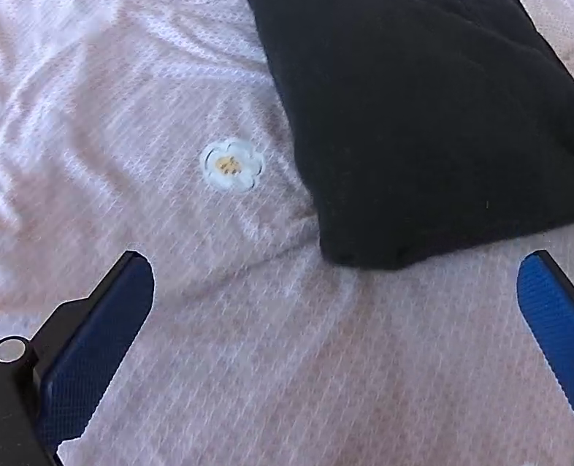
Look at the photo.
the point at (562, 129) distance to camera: 20.1 centimetres.
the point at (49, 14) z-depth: 27.4 centimetres.
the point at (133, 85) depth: 25.6 centimetres.
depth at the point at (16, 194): 19.9 centimetres.
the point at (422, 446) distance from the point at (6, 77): 30.7 centimetres.
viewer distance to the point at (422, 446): 15.8 centimetres.
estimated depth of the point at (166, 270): 19.4 centimetres.
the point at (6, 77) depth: 24.1 centimetres.
